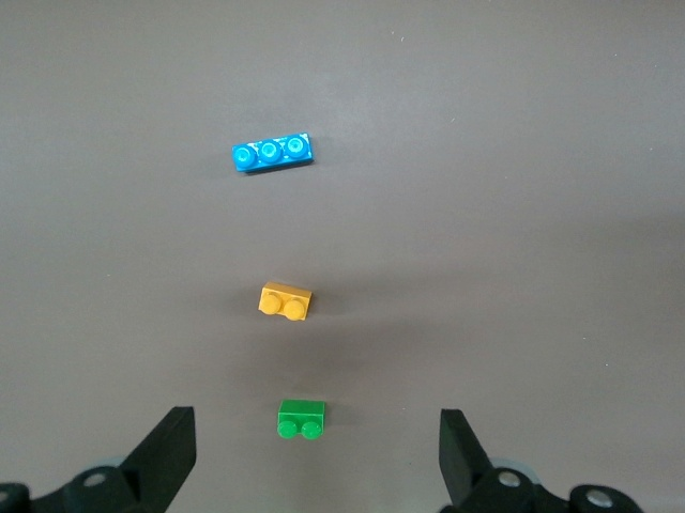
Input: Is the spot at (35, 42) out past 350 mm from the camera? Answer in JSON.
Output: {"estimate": true}
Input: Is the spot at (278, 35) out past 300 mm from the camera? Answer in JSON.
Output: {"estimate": true}
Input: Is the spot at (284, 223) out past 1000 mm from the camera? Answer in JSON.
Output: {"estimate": false}
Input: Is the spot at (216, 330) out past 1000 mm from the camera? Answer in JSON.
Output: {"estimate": false}
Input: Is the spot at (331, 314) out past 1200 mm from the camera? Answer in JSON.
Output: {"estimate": false}
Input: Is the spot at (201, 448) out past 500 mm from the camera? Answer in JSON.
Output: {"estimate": true}
